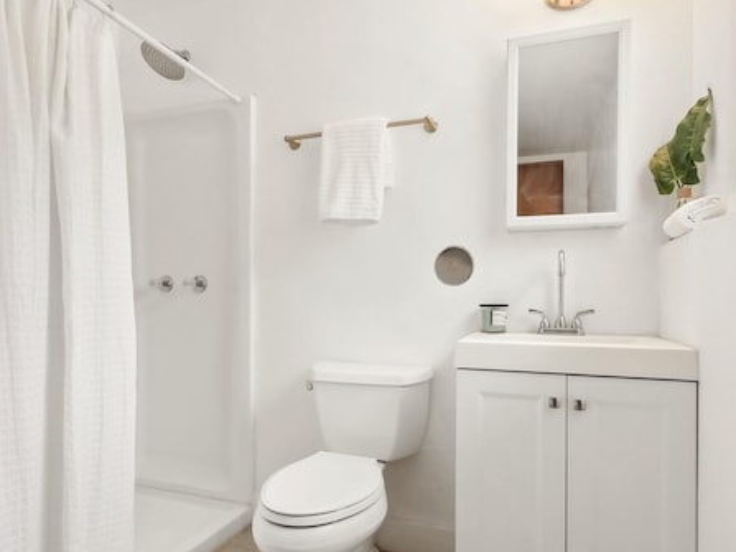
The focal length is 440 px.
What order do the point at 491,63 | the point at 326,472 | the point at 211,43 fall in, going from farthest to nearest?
the point at 211,43 → the point at 491,63 → the point at 326,472

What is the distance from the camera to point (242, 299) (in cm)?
193

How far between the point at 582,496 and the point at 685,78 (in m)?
1.35

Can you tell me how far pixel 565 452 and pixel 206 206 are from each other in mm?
1719

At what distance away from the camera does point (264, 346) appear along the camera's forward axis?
1916mm

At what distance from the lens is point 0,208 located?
108 centimetres

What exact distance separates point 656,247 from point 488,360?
0.74 meters

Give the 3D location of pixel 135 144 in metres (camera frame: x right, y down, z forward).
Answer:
(-1.09, -0.61, 2.14)

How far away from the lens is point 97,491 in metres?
1.26

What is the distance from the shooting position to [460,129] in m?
1.68

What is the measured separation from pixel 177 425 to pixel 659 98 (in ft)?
7.61

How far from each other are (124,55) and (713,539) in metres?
2.81

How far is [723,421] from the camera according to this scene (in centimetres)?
91

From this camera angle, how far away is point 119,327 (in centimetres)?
133

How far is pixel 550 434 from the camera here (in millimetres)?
1162

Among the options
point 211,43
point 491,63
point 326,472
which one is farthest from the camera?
point 211,43

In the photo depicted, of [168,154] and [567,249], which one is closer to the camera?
[567,249]

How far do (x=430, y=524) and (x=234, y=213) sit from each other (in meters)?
1.51

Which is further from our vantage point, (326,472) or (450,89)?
(450,89)

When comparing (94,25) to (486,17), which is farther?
(486,17)

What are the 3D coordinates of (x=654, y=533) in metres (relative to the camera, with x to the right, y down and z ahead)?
(0.72, 0.65, 1.06)

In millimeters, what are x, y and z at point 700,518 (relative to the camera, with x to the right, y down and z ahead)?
(812, 592, 1027)

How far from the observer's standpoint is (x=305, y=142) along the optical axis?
1.89m
